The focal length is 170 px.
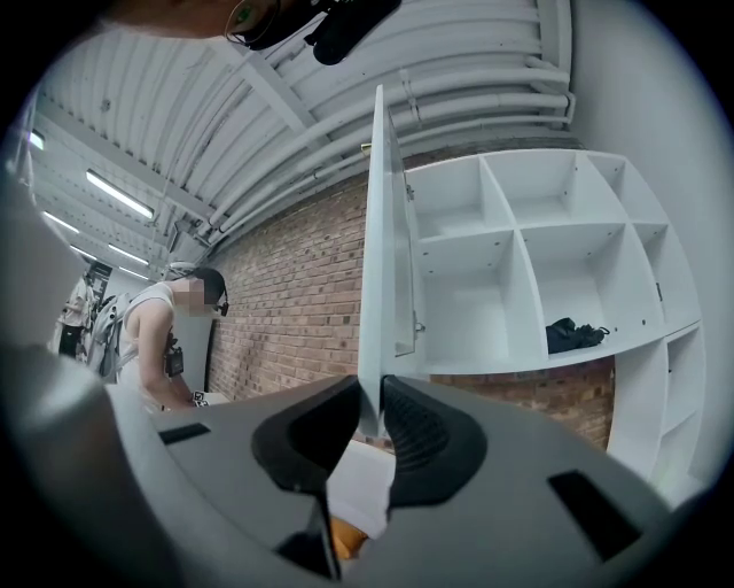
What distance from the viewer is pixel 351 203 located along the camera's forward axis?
1100 millimetres

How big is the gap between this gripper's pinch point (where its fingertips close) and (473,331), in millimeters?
546

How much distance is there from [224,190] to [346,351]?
240.0 centimetres

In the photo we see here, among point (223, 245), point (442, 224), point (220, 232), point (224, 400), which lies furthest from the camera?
point (223, 245)

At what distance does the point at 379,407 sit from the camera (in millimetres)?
99

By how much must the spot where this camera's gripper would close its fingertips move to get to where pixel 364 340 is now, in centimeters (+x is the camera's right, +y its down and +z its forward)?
(0.3, -2.2, 0.3)

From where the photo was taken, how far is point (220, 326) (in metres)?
1.45

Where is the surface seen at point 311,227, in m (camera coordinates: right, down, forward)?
(-0.438, -0.478, 1.196)

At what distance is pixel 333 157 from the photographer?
1.04 m

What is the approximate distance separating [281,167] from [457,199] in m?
1.69

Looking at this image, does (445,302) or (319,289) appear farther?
(319,289)

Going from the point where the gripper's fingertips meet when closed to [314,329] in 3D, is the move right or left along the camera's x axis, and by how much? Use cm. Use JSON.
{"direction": "left", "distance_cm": 29.5}

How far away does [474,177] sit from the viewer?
515mm

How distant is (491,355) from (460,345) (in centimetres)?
10.7

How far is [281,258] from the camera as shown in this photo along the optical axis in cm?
124.4

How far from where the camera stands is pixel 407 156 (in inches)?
41.28

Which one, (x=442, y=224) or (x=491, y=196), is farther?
(x=442, y=224)

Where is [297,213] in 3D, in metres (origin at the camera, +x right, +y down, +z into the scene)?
(-0.640, -0.698, 1.373)

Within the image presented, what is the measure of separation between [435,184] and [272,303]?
1.20 metres

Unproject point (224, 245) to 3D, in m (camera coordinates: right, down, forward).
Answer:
(-2.264, -0.737, 2.163)

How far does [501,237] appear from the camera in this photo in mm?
373

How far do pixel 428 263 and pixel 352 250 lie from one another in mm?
528

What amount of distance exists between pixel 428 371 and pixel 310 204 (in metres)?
1.49

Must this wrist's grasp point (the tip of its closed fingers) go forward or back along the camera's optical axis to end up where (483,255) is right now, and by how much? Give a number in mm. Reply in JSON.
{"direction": "forward", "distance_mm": 354}

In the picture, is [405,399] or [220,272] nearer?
[405,399]

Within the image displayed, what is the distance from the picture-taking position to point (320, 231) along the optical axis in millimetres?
1134

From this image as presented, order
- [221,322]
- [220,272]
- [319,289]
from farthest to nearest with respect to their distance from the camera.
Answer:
[220,272] → [221,322] → [319,289]
